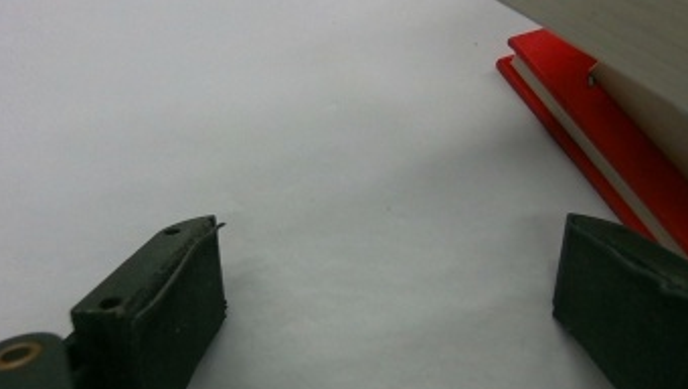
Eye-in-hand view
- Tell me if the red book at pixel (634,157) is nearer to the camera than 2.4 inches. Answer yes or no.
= No.
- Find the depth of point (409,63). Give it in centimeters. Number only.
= 14.1
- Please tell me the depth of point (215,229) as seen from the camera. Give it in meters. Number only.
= 0.086
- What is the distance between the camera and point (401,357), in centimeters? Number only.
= 9.5
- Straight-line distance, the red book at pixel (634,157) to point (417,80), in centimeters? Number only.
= 6.3
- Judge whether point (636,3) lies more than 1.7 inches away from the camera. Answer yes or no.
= Yes.
